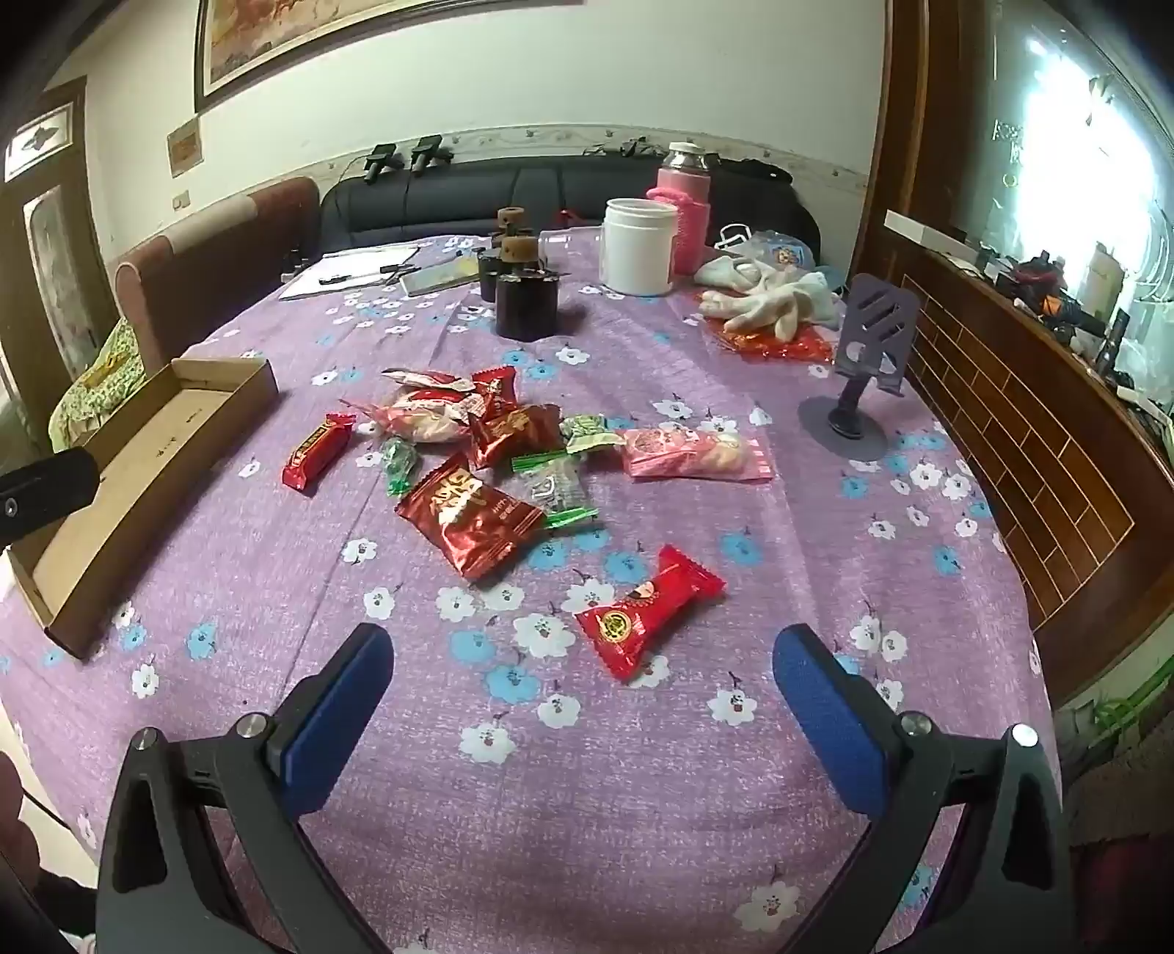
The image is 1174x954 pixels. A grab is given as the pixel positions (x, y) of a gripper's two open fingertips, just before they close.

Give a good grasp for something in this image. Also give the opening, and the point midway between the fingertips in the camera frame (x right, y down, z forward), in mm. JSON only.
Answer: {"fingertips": [[315, 423], [332, 475]], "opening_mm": 72, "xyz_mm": [-186, -33, 281]}

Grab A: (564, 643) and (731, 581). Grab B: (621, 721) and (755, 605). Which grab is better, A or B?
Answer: A

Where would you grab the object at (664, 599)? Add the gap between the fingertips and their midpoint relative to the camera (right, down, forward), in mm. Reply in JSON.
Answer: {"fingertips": [[619, 585], [685, 643]], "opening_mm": 43, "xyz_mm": [30, 55, 202]}

